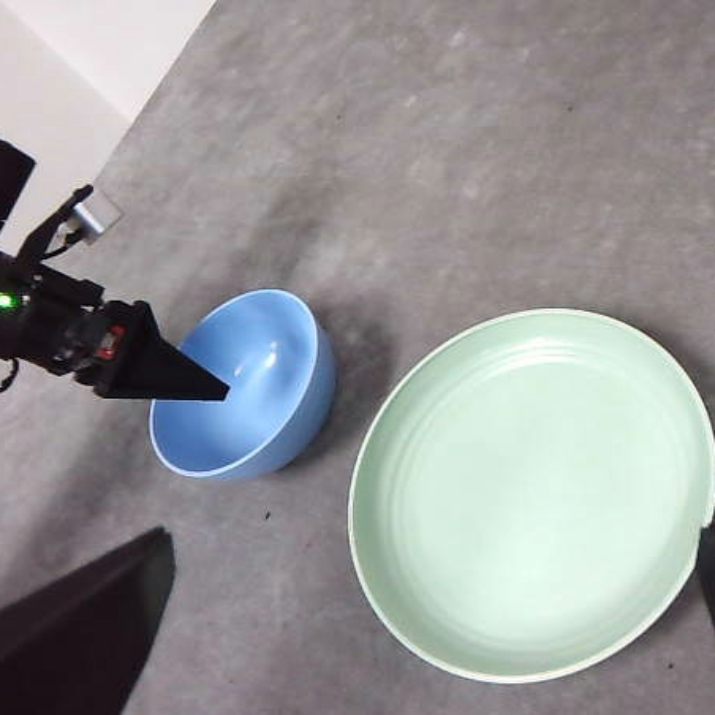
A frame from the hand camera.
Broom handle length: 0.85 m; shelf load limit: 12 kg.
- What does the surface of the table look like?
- Mottled grey
- Does the bowl at pixel (x=257, y=404) lie closer than 30 centimetres to the tips of the claw? Return JSON.
- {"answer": false}
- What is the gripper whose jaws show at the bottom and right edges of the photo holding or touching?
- Its right jaw appears to be at the rim of the pale green dish, though it's hard to tell whether it is gripping it.
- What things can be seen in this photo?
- A blue bowl, a pale green round dish, a black robot arm and black gripper jaws are in view on a grey surface.
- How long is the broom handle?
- The broom handle is 0.85 m long.
